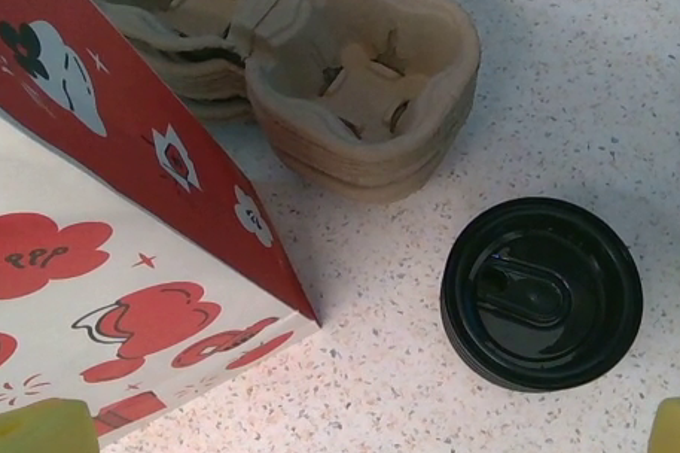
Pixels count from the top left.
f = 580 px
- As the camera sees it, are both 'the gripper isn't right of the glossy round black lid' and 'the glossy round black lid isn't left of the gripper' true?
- yes
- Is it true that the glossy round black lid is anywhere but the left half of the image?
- yes
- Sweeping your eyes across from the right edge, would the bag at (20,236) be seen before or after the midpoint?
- after
